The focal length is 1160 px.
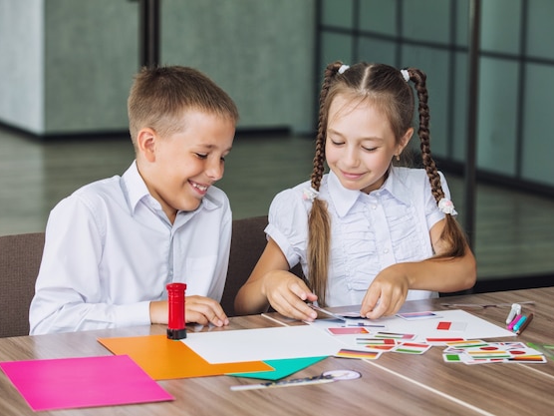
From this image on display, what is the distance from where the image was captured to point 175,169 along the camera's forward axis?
7.81 feet

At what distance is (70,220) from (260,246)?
25.0 inches

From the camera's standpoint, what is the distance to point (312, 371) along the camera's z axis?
1.88m

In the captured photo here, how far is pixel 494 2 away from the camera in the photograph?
4.71 metres

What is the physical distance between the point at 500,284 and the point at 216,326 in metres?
2.90

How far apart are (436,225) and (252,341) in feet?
2.52

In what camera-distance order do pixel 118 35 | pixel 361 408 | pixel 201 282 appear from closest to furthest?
1. pixel 361 408
2. pixel 201 282
3. pixel 118 35

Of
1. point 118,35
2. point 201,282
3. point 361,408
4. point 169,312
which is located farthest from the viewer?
point 118,35

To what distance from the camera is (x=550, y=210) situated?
5.31 meters

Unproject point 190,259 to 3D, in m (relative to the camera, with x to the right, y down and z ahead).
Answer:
(-0.19, 0.11, 2.51)

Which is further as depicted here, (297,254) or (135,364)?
(297,254)

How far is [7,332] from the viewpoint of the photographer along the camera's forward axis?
2504mm

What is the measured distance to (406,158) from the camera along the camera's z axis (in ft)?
9.01

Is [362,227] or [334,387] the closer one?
[334,387]

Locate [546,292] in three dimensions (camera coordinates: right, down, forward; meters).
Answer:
(0.57, 0.18, 2.46)

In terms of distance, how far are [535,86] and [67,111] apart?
2000 mm

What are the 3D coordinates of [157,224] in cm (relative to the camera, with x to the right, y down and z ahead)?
(-25, 4, 245)

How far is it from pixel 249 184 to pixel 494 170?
1.23m

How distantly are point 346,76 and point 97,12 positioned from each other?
1995 mm

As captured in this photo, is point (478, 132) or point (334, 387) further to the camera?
point (478, 132)

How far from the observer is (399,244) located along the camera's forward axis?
8.61 feet

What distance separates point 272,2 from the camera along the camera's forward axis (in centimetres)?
435

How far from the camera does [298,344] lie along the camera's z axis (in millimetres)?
2023
